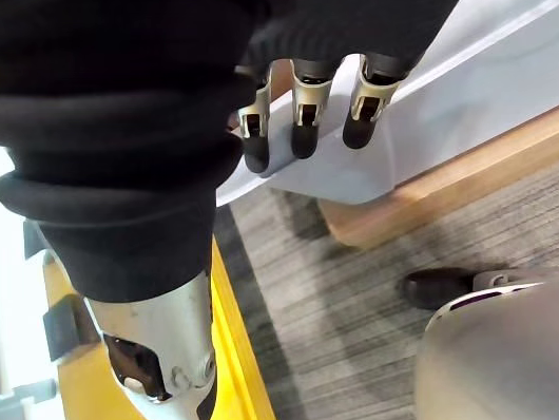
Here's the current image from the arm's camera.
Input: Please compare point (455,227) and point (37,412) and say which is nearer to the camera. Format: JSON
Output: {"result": "point (455,227)"}
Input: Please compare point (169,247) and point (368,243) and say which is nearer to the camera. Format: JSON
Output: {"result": "point (169,247)"}
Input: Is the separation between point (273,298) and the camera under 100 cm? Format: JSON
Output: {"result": true}
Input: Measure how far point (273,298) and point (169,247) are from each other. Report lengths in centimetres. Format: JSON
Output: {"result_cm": 65.3}
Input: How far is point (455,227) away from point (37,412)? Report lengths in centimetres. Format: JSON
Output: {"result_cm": 112.6}
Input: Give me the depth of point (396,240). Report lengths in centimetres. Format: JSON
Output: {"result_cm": 60.1}
